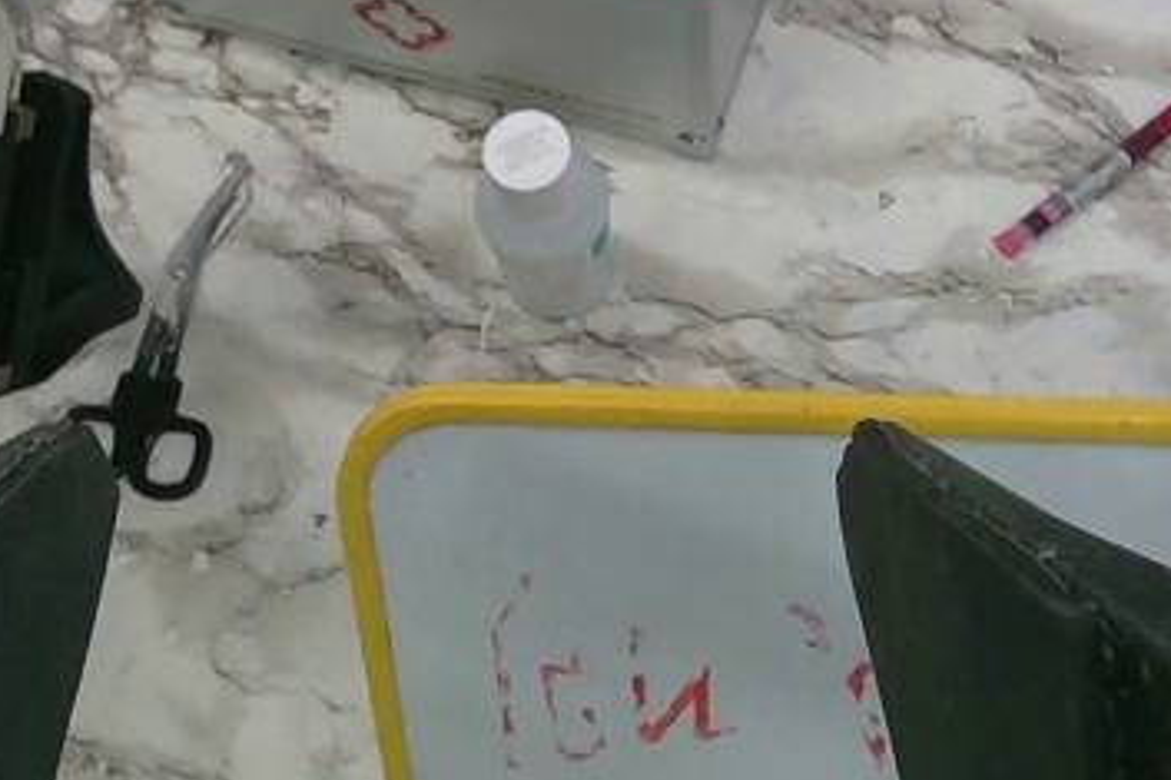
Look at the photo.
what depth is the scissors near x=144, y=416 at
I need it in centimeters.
About 50.0 centimeters.
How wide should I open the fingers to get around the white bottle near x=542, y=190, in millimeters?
My estimate is 43 millimeters.
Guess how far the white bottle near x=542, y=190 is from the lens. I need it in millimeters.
I'd say 410 millimeters.
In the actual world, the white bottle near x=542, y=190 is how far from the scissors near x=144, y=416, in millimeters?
Close to 193 millimeters.
